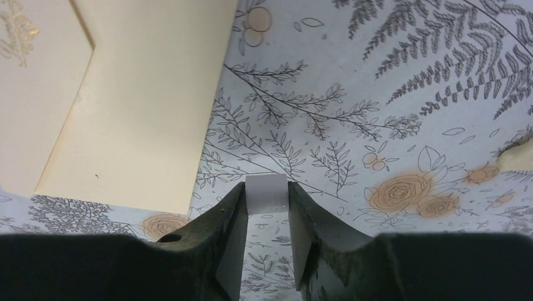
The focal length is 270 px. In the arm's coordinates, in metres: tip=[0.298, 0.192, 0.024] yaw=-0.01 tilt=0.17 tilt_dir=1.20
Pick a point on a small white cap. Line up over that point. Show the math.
Small white cap: pixel (265, 196)
Where the gripper would land: (267, 186)
Offset right in the image ≈ -0.001 m
Offset up in the image ≈ 0.006 m (as if seen from straight overhead; perspective puts the point's pixel below the landing spot)
Image right, in the arm's axes = (cos(yaw), sin(yaw)) = (cos(-0.01), sin(-0.01)) = (1.000, -0.010)
Image up, in the arm's axes = (-sin(yaw), cos(yaw)) = (0.010, 1.000)
Move = offset right · image right + offset up · image up = -0.001 · (1.000, -0.010) + 0.006 · (0.010, 1.000) = (-0.001, 0.006) m
Target = tip + move = (0.298, 0.192) + (-0.001, 0.006) = (0.297, 0.198) m
Distance to move = √((-0.001)² + 0.006²) = 0.006 m
Lined up before the move (within 0.02 m)? 0.006 < 0.02, so yes
